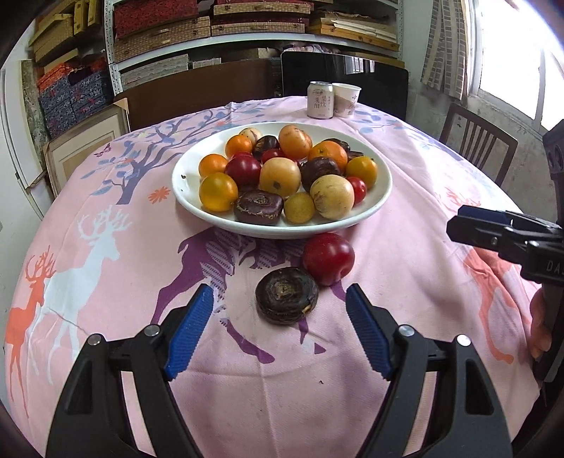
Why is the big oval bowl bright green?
It's actually white
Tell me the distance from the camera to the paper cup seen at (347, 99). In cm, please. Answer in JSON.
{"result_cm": 43.4}
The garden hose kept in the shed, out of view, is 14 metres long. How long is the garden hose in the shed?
14 metres
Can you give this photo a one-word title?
Fruit
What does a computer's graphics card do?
It produces the images that are shown on the screen.
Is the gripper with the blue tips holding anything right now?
No, it's empty
